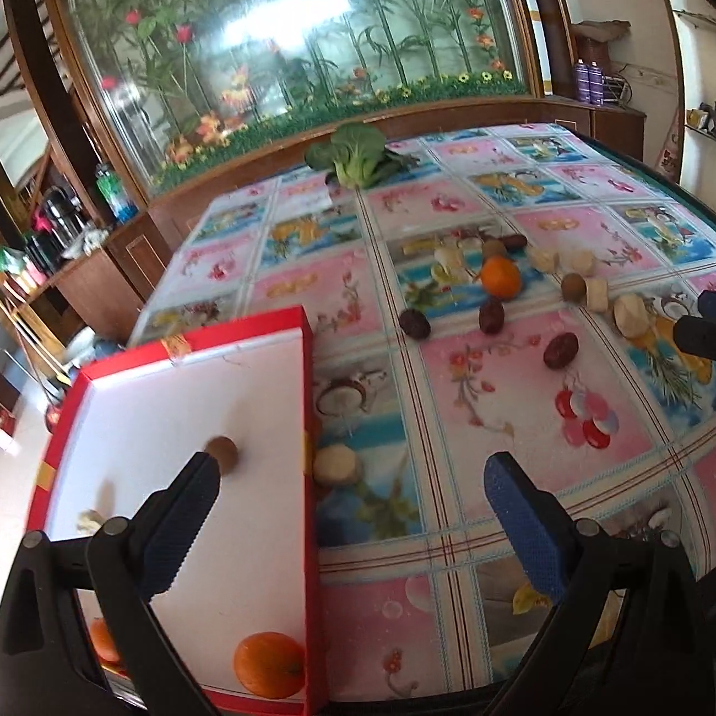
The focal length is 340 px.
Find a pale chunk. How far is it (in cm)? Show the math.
Location: (335, 466)
Edges: (334, 443), (339, 486)
Apparent size = √((339 − 334)² + (486 − 443)²) = 43 px
Real size ≈ 2.3 cm
Depth = focal length × real size ÷ apparent size = 340 × 2.3 ÷ 43 = 18.2 cm
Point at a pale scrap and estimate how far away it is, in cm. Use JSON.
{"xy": [90, 521], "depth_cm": 16.0}
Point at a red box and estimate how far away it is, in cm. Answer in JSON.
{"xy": [308, 419], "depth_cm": 18.6}
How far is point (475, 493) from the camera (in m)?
0.152
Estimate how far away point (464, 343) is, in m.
0.216
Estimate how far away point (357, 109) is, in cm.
102.0
